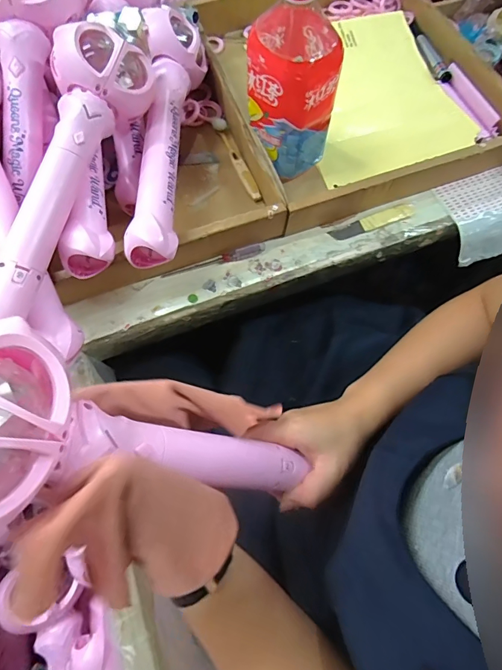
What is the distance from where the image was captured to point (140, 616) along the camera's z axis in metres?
0.354

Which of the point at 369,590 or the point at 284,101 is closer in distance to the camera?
the point at 369,590

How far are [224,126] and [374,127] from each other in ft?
0.661

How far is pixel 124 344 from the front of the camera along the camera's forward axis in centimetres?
44.5

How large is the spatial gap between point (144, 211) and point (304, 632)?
361mm

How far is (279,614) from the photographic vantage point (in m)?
0.319

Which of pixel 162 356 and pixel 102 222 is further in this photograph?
pixel 162 356

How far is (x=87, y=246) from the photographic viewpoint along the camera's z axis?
0.350 meters

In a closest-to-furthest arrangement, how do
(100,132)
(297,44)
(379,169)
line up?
(100,132), (297,44), (379,169)

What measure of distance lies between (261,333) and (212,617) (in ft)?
1.061

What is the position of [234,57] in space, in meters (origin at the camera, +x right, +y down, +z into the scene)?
(-0.024, -0.411, 0.543)

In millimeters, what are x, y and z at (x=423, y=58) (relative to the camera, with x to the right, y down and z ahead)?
(256, -409, 543)

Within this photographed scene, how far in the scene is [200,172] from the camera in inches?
19.26

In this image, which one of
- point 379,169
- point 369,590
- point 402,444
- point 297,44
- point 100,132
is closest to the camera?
point 369,590

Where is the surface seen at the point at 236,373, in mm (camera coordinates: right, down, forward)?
(-20, 47, 553)

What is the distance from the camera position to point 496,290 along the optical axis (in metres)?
0.403

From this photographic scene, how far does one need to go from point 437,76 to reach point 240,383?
518 mm

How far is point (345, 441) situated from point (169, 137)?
1.142ft

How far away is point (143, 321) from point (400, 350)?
273 millimetres

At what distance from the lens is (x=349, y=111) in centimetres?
51.3

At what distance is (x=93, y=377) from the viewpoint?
15.81 inches

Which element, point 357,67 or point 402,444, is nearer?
point 402,444

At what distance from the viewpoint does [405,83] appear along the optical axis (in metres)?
0.532
